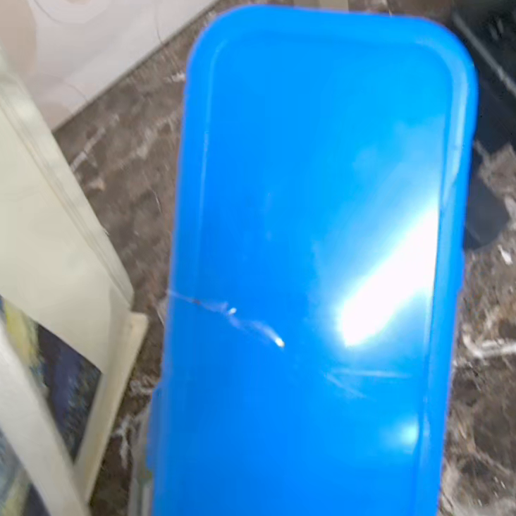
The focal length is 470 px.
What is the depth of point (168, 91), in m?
0.518
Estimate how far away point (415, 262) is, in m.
0.076
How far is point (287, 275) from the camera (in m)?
0.077
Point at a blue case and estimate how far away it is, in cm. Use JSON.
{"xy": [299, 413], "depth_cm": 7.7}
